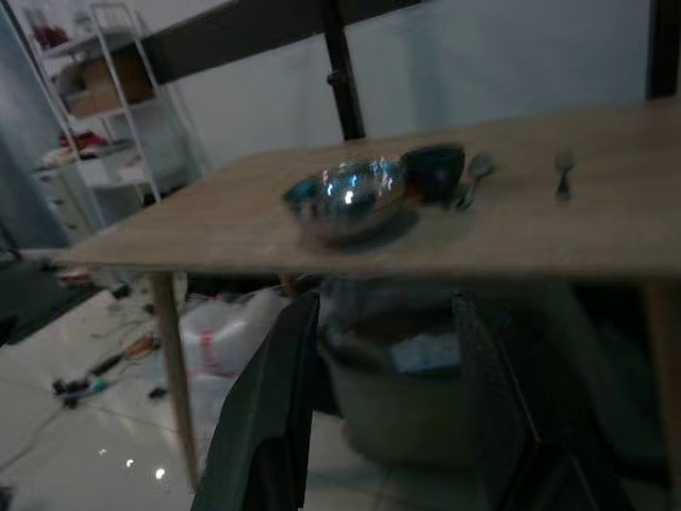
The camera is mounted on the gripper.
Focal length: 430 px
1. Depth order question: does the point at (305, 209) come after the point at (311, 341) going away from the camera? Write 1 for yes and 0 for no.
1
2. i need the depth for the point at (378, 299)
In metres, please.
About 0.874 m.
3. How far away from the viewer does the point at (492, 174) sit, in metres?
Somewhere near 0.645 m.
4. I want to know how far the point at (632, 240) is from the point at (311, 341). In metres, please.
About 0.427 m.
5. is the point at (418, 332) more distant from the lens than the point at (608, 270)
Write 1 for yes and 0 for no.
1
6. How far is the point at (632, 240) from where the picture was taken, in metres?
Approximately 0.409 m.
